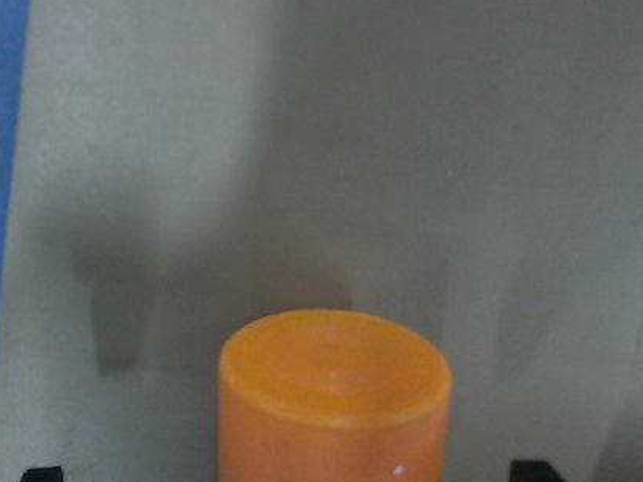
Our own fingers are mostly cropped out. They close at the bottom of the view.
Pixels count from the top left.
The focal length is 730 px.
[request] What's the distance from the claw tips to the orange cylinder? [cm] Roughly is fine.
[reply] 4 centimetres
